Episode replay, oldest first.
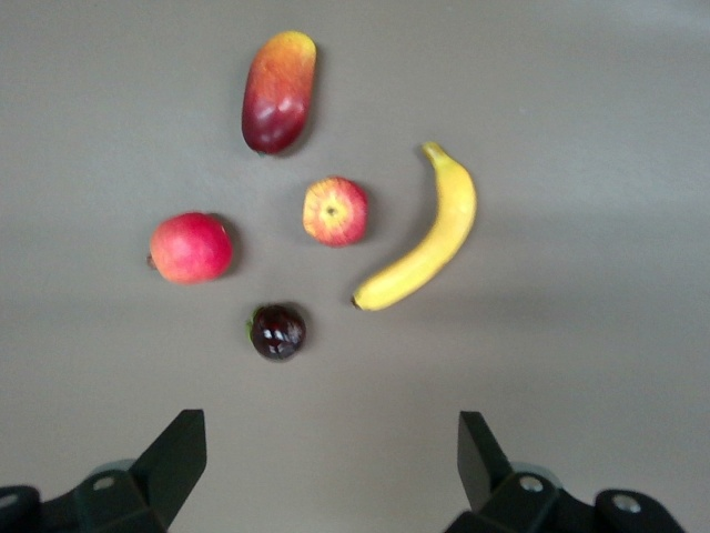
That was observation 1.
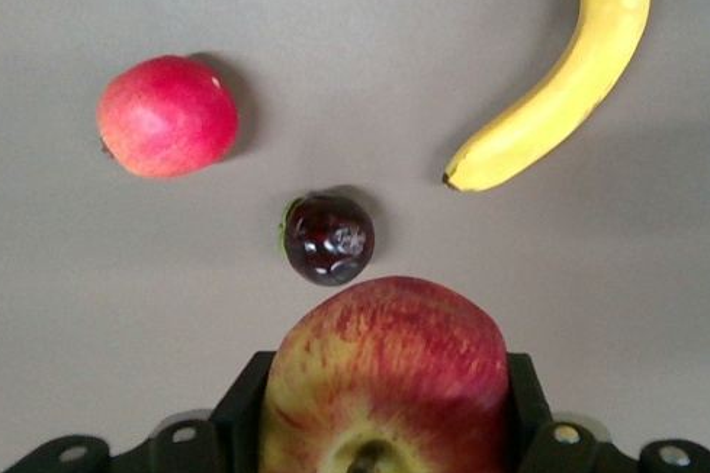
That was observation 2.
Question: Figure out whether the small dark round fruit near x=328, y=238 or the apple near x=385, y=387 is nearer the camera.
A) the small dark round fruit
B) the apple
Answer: B

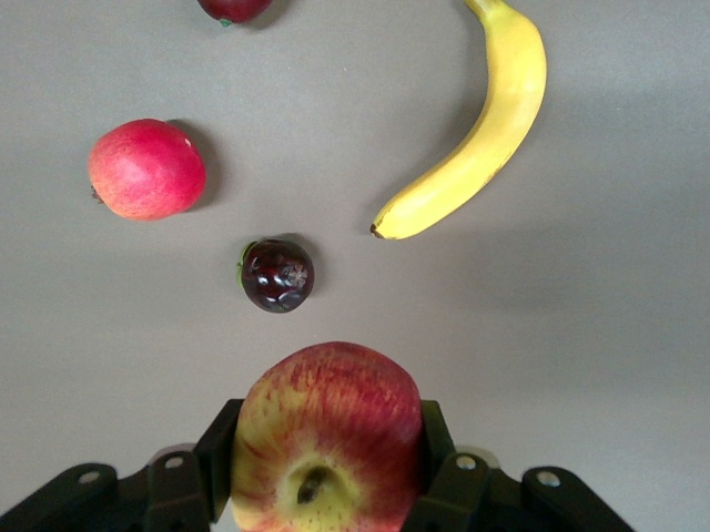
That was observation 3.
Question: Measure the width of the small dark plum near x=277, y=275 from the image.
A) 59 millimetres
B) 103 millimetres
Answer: A

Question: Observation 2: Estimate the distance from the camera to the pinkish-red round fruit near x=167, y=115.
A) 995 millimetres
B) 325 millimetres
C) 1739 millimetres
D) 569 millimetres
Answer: B

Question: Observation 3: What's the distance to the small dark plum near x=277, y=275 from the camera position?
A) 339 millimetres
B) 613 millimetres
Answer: A

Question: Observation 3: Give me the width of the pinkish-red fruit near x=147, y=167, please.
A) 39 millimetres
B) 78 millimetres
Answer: B

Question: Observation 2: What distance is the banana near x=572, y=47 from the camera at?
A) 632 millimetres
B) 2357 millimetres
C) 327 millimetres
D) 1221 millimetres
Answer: C

